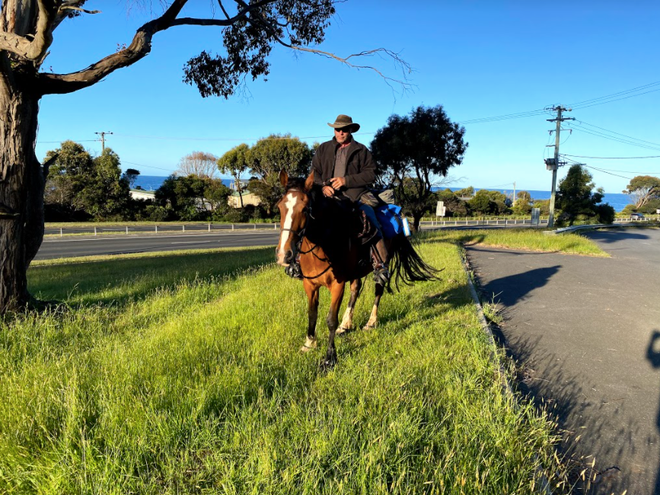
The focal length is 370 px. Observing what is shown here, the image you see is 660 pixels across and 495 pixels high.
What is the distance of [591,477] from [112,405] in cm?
356

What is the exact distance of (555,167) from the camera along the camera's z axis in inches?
1095

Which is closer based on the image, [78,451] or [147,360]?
[78,451]

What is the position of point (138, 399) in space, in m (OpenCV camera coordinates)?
(-1.48, 1.18, 2.87)

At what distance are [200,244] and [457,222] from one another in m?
37.3

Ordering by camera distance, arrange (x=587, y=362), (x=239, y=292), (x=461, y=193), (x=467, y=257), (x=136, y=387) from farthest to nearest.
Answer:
(x=461, y=193), (x=467, y=257), (x=239, y=292), (x=587, y=362), (x=136, y=387)

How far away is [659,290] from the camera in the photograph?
9.22 m

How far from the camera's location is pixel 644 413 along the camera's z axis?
3.57 meters

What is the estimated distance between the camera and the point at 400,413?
2.83 meters

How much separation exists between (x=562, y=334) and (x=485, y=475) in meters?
4.60

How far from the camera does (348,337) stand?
5066 millimetres

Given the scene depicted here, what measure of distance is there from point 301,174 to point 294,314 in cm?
4375

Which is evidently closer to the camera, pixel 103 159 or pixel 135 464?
pixel 135 464

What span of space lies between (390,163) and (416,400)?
2598cm

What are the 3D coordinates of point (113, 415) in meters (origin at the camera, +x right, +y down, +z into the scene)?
(-1.56, 1.21, 2.67)

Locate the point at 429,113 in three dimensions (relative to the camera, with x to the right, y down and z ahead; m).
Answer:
(6.98, -9.42, 25.90)

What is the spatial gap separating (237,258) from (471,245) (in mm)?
12238

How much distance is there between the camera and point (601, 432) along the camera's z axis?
3.23 metres

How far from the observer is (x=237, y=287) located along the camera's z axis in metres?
7.87

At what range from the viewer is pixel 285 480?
210 cm

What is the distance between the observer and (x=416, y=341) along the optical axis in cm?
476

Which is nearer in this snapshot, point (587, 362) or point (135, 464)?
point (135, 464)

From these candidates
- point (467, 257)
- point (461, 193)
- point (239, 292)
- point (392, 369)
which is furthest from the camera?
point (461, 193)
